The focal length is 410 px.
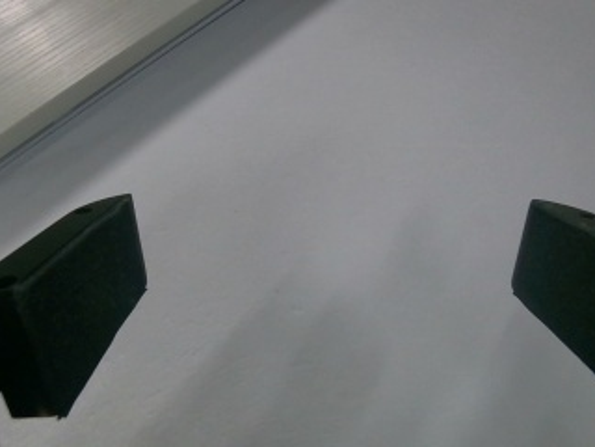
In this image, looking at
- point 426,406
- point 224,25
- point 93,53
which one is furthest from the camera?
point 224,25

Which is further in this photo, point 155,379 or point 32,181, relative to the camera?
point 32,181

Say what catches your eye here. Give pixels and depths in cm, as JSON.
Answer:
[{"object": "grey mat", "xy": [354, 148], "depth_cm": 17.2}]

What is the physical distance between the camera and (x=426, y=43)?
20.2cm

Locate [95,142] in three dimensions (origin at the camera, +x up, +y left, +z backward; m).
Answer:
(0.037, 0.092, -0.185)

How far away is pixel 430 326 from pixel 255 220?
7.4 cm

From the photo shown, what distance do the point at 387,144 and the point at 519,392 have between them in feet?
0.339

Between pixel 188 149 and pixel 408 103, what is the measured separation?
101 mm

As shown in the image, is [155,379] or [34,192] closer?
[155,379]

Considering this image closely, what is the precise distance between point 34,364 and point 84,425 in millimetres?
78

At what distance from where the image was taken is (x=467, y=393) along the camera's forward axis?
0.121m

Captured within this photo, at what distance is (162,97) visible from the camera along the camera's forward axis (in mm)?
197

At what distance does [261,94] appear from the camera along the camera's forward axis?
19.3cm

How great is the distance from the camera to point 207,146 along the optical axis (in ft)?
0.587

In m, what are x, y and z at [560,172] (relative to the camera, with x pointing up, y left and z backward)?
(0.020, -0.105, -0.158)

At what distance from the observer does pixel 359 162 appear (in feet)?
0.551

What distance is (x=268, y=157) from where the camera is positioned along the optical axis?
17.3cm

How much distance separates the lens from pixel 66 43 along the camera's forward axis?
0.200 m
